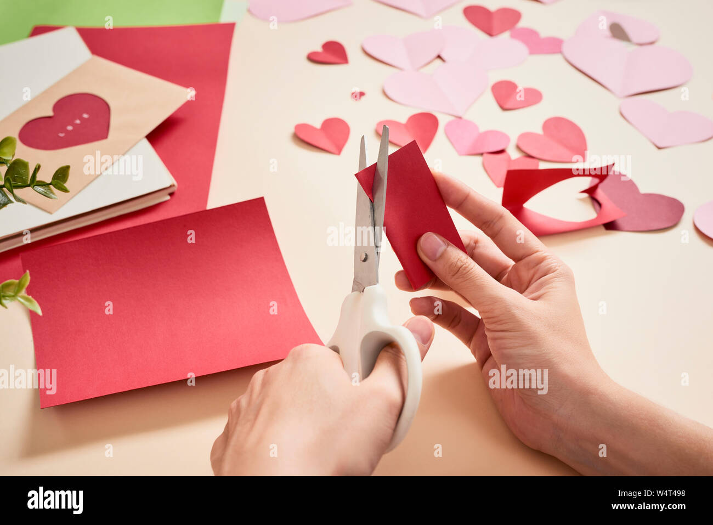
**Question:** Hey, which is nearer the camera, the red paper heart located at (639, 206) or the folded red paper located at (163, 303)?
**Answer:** The folded red paper

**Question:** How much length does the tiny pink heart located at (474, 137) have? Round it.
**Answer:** 4cm

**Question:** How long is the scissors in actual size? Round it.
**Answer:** 15cm

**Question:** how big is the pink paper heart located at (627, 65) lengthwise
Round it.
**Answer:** 10cm

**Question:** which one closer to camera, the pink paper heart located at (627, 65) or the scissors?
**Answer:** The scissors

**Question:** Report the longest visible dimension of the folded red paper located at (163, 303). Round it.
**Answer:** 15cm

